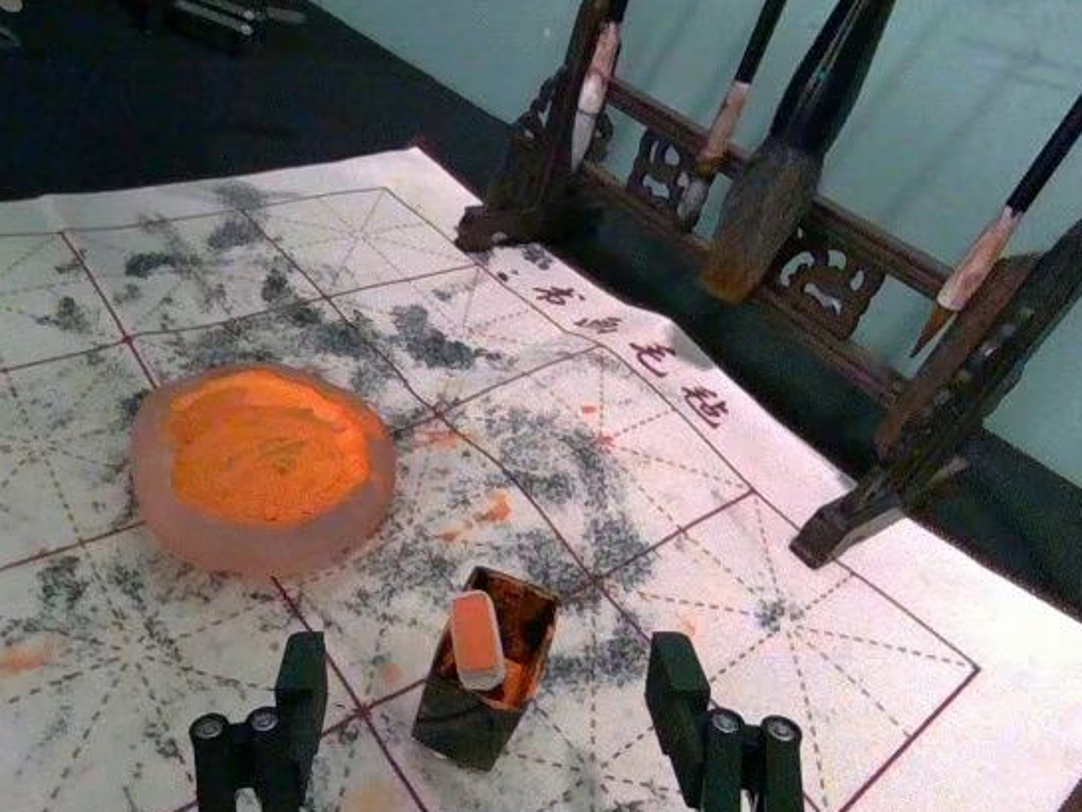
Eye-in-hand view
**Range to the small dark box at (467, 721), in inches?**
8.1 in.

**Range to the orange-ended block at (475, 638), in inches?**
7.1 in.

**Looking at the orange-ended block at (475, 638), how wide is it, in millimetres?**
12 mm.

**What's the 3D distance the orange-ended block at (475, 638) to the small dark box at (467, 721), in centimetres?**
3.8 cm.

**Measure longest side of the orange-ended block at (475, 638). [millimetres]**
24 mm.

